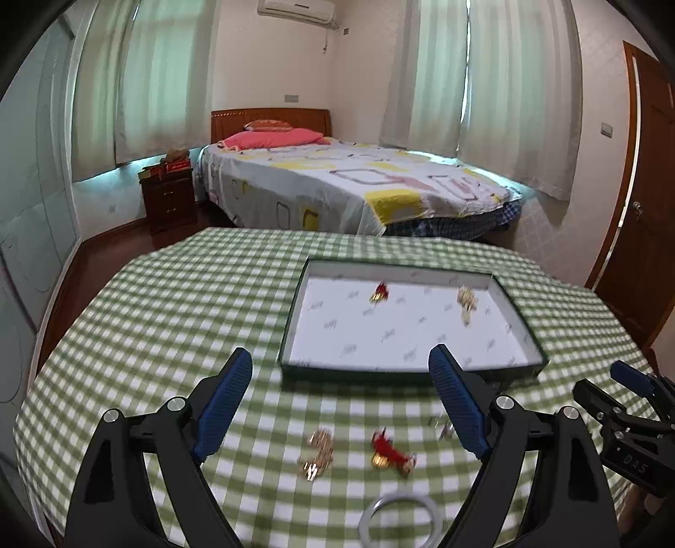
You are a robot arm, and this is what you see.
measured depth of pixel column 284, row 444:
19.8 cm
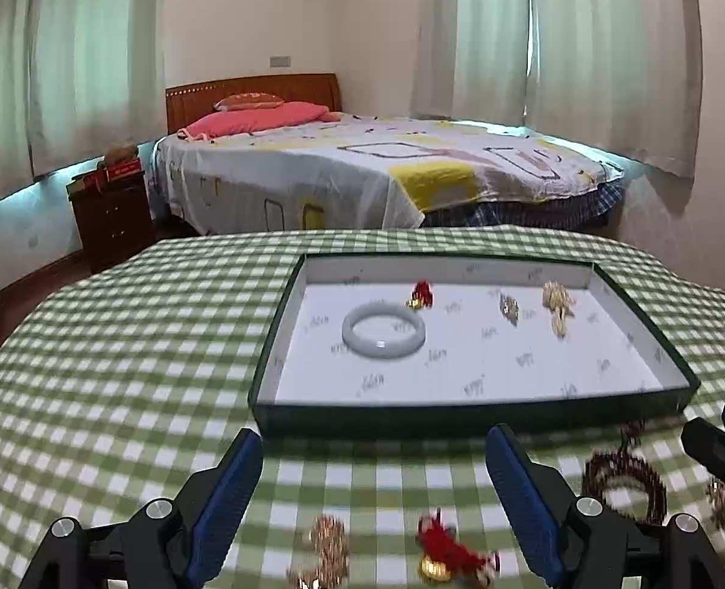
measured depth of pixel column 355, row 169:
65.3 cm
